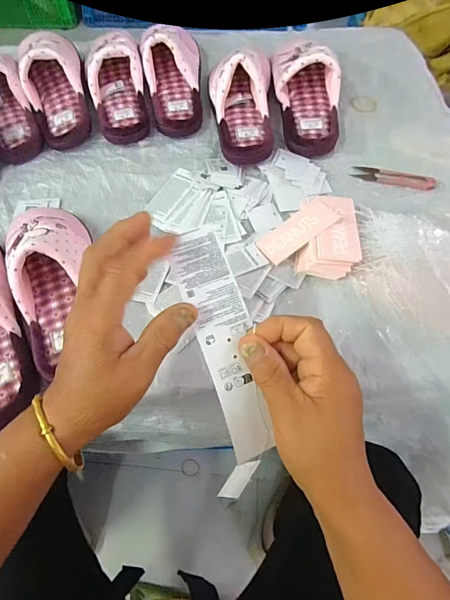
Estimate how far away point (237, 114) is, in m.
0.501
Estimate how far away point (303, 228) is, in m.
0.450
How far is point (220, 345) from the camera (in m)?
0.273
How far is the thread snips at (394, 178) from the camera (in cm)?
50.4
